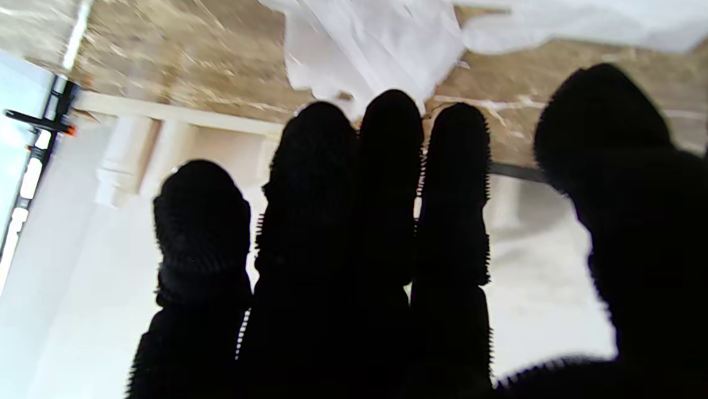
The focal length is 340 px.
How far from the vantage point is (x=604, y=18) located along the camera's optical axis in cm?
15.2

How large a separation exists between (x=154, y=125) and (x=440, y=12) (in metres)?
0.66

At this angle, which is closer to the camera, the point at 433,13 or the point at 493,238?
the point at 433,13

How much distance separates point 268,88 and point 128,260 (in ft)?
1.55

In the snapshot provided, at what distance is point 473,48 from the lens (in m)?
0.19

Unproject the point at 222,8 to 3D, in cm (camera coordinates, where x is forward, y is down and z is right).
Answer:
(21.9, -12.6, -8.7)

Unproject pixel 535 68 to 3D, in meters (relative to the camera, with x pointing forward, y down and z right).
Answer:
(0.204, -0.081, 0.112)

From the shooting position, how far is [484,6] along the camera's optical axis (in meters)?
0.16

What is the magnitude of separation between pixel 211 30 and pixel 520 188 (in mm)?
451

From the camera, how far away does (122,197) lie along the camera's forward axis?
647mm

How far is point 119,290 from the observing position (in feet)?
2.00

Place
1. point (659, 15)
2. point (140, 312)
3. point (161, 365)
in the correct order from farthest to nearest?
point (140, 312), point (659, 15), point (161, 365)

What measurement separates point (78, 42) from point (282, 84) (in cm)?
21.4

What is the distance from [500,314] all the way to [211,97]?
50.9 cm

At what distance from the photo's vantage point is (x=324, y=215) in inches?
3.20

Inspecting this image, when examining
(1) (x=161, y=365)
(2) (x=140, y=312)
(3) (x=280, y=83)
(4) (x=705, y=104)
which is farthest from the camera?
(2) (x=140, y=312)

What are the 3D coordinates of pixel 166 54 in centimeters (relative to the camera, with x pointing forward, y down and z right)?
(32.3, -14.1, -18.2)

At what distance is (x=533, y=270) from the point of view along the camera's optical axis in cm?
49.8

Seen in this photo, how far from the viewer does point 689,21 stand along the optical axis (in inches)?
5.62

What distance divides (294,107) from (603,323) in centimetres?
52.1

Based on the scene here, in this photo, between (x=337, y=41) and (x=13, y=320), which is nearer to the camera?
(x=337, y=41)

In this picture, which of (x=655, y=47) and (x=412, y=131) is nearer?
(x=412, y=131)

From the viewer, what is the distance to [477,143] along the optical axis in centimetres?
10.0
